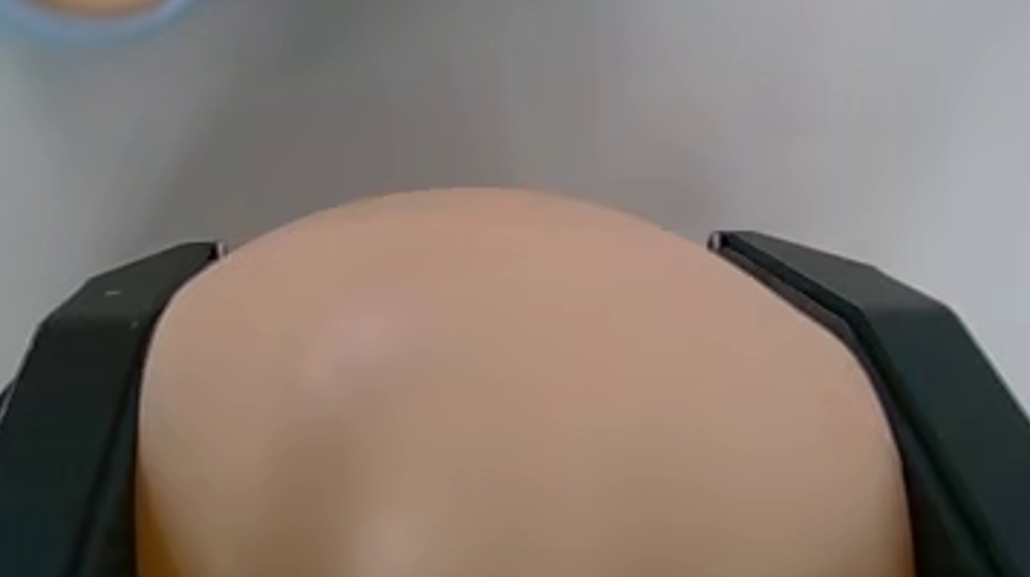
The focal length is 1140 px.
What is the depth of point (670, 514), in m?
0.062
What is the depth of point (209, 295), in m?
0.074
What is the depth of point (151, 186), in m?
0.131
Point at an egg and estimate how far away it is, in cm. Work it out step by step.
Pixel: (523, 532)
Opposite edges: (138, 515), (910, 547)
Apparent span = sqrt((910 - 138)**2 + (547 - 515)**2) = 773 px
True span ~ 4.5 cm
Depth = focal length * true span / apparent span = 1140 * 4.5 / 773 = 6.6 cm
